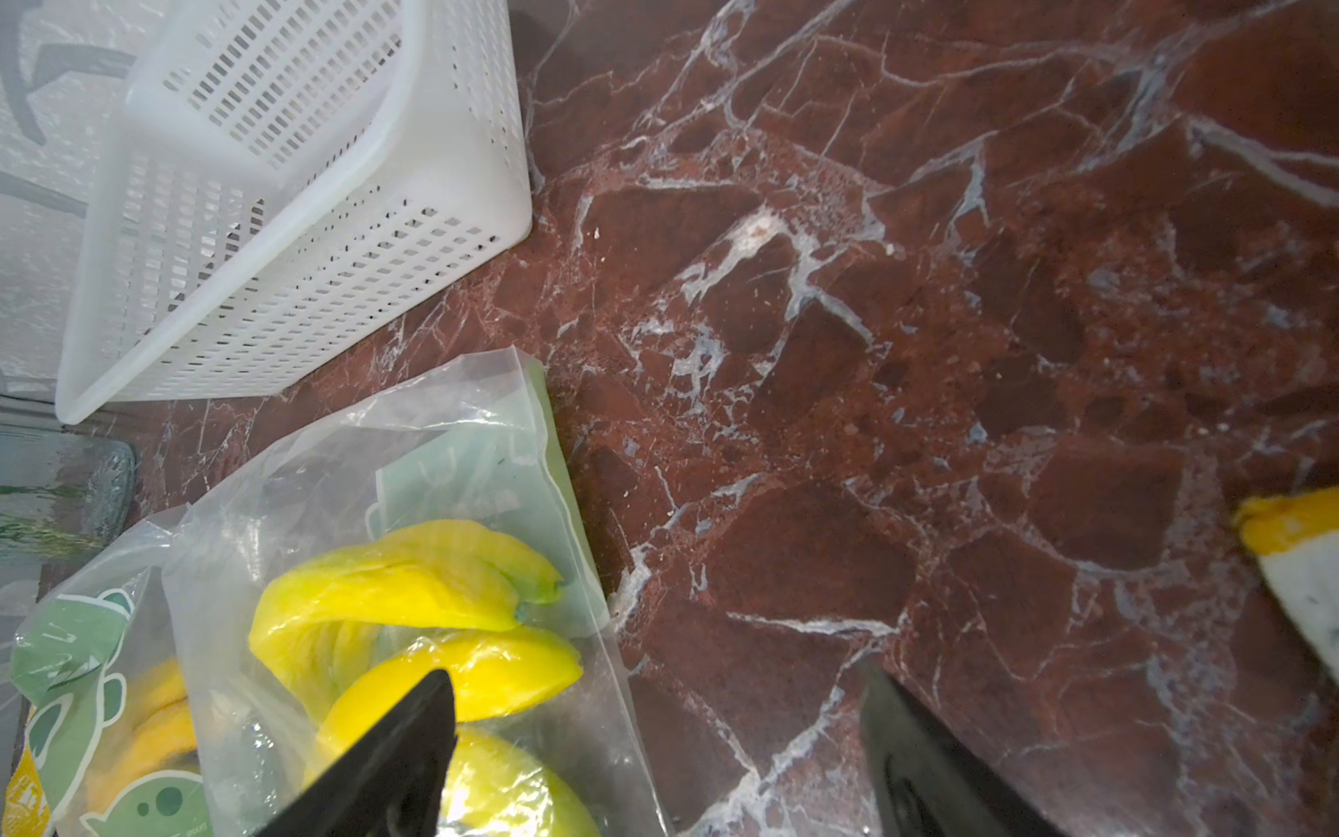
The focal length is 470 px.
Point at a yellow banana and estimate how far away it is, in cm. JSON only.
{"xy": [439, 536], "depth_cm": 20.6}
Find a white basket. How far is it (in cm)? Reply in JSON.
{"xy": [318, 210], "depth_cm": 17.6}
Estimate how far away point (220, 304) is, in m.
0.224
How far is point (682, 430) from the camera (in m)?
0.205
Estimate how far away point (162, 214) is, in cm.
36.0
